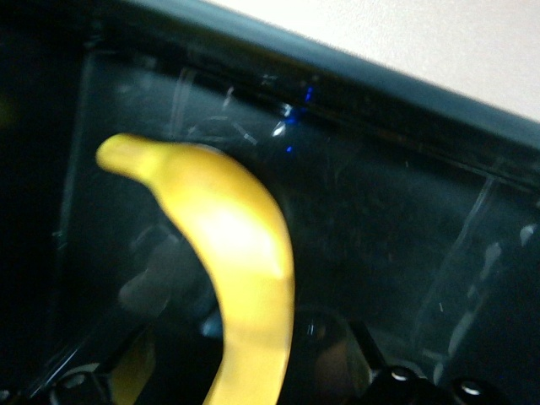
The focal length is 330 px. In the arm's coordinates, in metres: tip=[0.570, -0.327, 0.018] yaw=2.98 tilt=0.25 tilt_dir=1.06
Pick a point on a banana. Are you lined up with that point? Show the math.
Banana: at (237, 228)
Where the gripper would land: (252, 329)
Offset right in the image: about -0.001 m
Offset up in the image: about 0.061 m
Image right, in the arm's axes = (cos(yaw), sin(yaw)) = (cos(2.98), sin(2.98)) = (-0.987, 0.161)
Image up, in the arm's axes = (-sin(yaw), cos(yaw)) = (-0.161, -0.987)
Move = offset right * image right + offset up * image up = -0.001 * (-0.987, 0.161) + 0.061 * (-0.161, -0.987) = (-0.009, -0.060) m
New position = tip + move = (0.570, -0.327) + (-0.009, -0.060) = (0.561, -0.387) m
Length of the move = sqrt((-0.009)^2 + (-0.060)^2) = 0.061 m
Lined up (within 0.02 m)? 0.061 >= 0.02, so no
